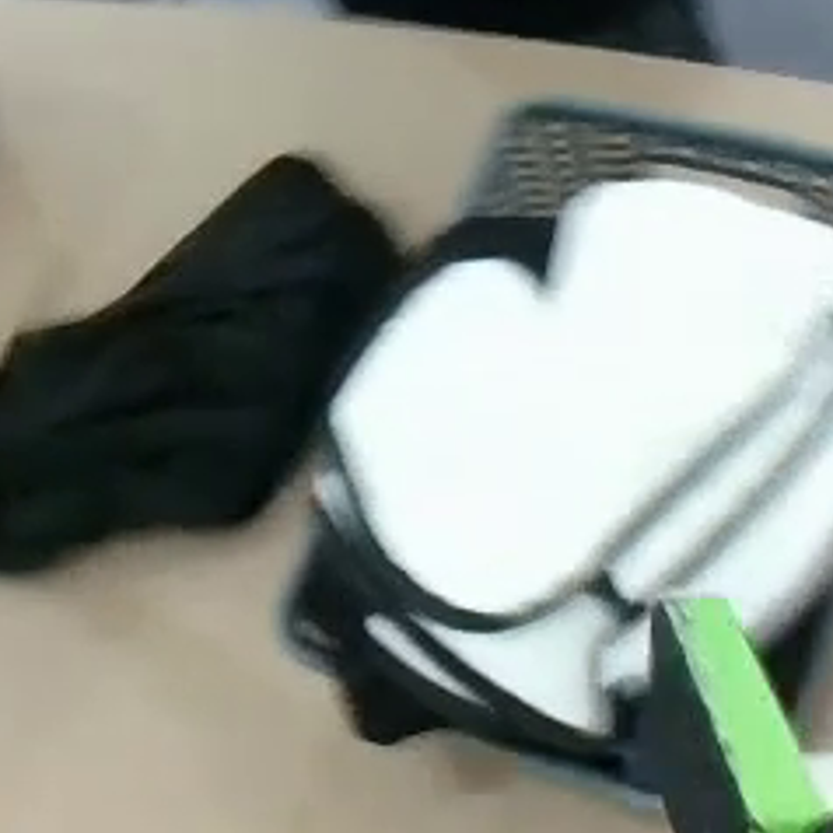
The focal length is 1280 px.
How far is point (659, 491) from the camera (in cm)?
43.0
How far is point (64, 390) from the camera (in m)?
0.70
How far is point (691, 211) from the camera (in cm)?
51.2
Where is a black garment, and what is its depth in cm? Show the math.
Position in the image: (166, 411)
Opposite edges: (92, 315), (210, 526)
Size in the image = sqrt((210 - 92)^2 + (526 - 315)^2) = 242 px
Real size: about 14.1 cm
Depth = focal length * real size / size in the image = 1280 * 14.1 / 242 = 74.6 cm
